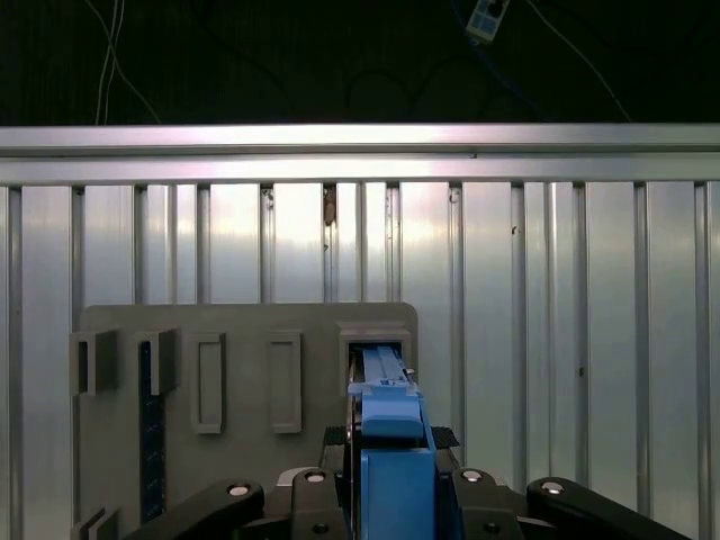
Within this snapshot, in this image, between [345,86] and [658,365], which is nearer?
[658,365]

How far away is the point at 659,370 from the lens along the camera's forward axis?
286 millimetres

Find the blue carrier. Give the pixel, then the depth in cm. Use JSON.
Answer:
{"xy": [390, 411], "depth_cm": 13.5}

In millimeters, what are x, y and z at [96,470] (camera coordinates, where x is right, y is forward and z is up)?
(-161, 272, -121)

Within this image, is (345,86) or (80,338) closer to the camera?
(80,338)

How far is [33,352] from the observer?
280 mm

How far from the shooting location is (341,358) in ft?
0.820

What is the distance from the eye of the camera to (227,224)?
28.3 cm

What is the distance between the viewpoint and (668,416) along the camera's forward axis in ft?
0.938

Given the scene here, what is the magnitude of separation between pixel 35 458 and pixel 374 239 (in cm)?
25.5

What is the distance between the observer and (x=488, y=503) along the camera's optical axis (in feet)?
0.324

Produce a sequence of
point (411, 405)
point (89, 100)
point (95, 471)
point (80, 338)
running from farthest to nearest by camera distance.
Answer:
1. point (89, 100)
2. point (95, 471)
3. point (80, 338)
4. point (411, 405)

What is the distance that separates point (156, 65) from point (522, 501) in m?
1.303

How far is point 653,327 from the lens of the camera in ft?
0.941

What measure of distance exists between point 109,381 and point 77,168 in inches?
5.38

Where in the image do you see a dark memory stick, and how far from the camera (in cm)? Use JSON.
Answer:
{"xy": [146, 428], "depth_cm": 25.1}

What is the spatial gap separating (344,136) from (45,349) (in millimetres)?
233

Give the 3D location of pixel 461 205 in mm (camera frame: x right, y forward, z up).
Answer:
(67, 288, 45)

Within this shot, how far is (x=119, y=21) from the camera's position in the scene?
113.2cm
